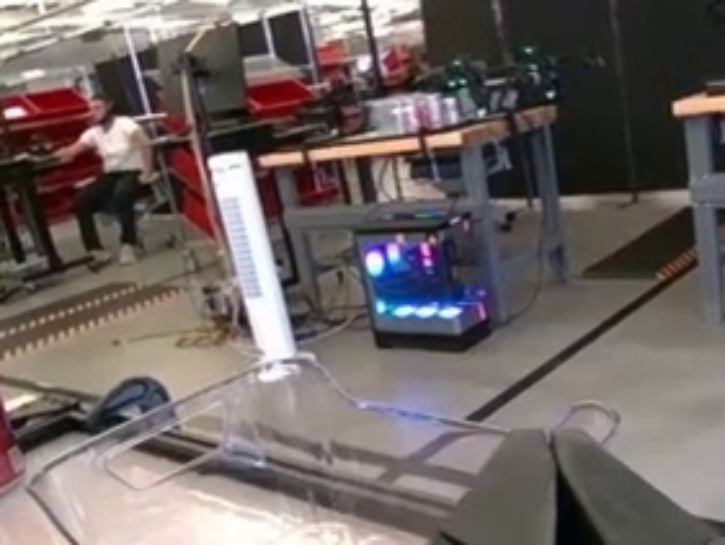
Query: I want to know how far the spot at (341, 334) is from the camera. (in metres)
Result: 3.82 meters.
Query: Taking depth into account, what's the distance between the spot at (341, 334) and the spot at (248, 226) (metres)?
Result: 0.81 meters.
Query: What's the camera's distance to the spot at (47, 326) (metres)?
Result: 4.23 meters.
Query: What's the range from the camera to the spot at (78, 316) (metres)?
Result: 4.38 meters.
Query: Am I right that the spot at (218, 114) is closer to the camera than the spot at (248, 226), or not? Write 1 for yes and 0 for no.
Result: 0
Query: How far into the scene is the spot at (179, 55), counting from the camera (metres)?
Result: 3.70 meters.
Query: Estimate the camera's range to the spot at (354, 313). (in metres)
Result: 3.90 meters.
